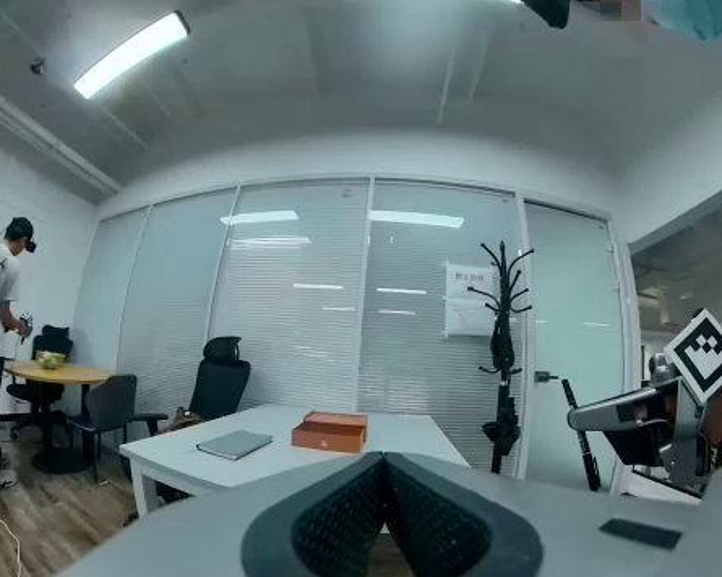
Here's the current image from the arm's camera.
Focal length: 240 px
Say whether the point at 456,315 sits closer to the lens than the notebook at 237,446 does. no
The point at 479,386 closer than 10 ft to the lens? yes
Not the pixel distance, the real one: how far is the point at 456,315 from the notebook at 237,446, in feet? Tell me briefly. My estimate is 4.4 ft.
Between the point at 184,328 and the point at 237,475, how far is it, in feet? Tell me briefly. It's about 5.4 ft.
Give me the range from the camera to the point at 406,440. I need it in feet. Tell me briefly. I'd estimate 2.8 ft.
If I'm looking through this camera, how far away is the point at 184,328, in feet? Tell me briefly. Its depth is about 5.6 ft.
Compute the depth of the point at 375,388 in camera coordinates. I need it in feet. Tell me briefly. Its depth is about 4.6 ft.
How far is the point at 571,164 from where the picture was taken, in feet? Tell me briefly. 5.7 ft from the camera.
